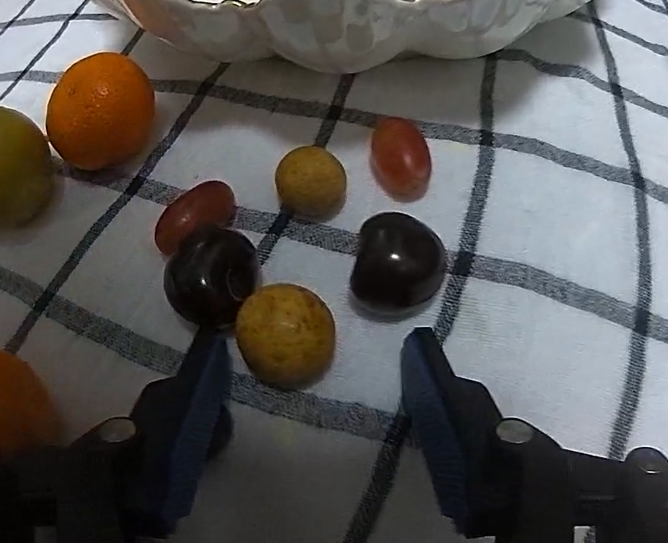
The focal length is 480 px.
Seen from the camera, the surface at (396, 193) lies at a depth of 0.159m.
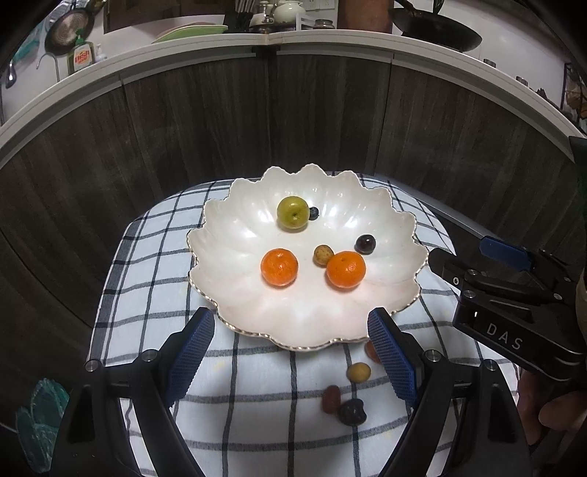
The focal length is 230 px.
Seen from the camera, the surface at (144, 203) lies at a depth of 0.480m.
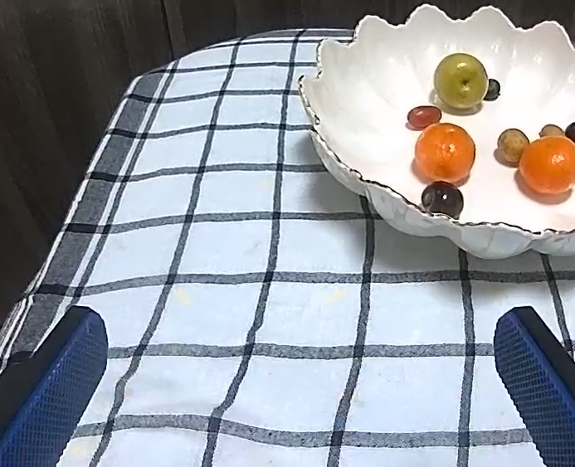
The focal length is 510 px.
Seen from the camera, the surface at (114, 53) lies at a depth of 0.585m.
